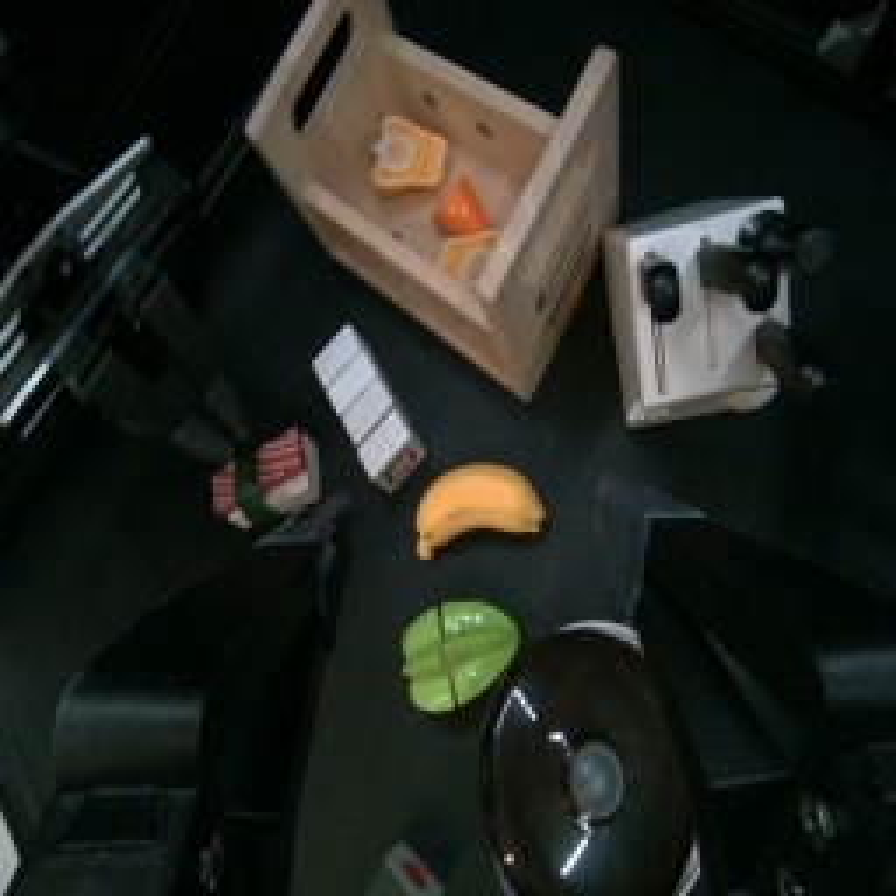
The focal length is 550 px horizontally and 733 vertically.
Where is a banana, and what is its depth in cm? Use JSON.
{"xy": [488, 512], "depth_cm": 37.2}
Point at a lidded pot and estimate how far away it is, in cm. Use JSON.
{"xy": [579, 761], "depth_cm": 27.6}
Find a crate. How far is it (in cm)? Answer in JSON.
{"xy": [439, 183], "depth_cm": 45.0}
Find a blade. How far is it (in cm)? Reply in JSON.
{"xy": [663, 292], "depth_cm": 21.9}
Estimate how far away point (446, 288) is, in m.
0.364
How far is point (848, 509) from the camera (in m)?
0.335
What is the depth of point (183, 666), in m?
0.075
